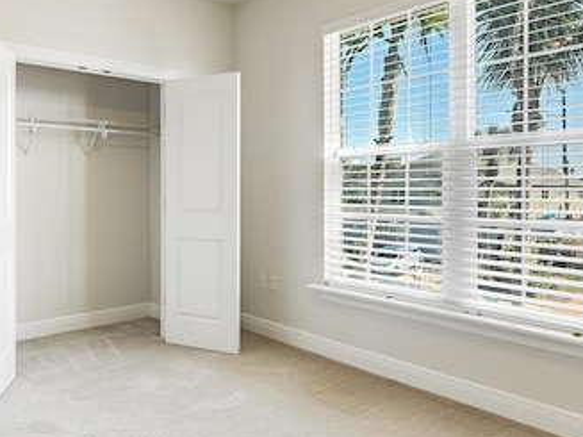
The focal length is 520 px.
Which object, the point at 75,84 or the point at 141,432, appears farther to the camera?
the point at 75,84

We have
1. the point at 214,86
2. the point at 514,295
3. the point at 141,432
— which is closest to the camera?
the point at 141,432

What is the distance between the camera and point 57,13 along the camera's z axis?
3384 millimetres

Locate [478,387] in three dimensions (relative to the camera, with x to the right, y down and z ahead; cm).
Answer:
(100, 92, 311)

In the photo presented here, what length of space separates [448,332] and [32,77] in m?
3.58

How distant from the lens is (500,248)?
10.1ft

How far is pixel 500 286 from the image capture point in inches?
121

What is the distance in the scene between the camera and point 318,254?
13.0 feet

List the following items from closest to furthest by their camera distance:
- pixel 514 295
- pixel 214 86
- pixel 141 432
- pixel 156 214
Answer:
pixel 141 432 < pixel 514 295 < pixel 214 86 < pixel 156 214

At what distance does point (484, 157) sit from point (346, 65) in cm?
119

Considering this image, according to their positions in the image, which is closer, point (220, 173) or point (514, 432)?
point (514, 432)

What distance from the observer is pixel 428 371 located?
3.32m

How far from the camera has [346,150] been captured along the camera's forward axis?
375 centimetres

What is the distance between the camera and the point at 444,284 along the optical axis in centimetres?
327

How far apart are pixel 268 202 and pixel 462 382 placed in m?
1.90

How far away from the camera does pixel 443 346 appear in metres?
3.26

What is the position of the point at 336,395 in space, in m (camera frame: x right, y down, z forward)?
(0.24, 1.04, 3.21)

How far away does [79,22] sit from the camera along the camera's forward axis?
350 centimetres

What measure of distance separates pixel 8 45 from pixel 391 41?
8.17ft

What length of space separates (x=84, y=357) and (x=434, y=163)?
8.84 ft

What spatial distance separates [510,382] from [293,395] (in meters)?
1.16

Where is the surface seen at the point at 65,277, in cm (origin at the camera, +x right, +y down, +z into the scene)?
(-193, 50, 423)

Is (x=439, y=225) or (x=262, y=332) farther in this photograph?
(x=262, y=332)
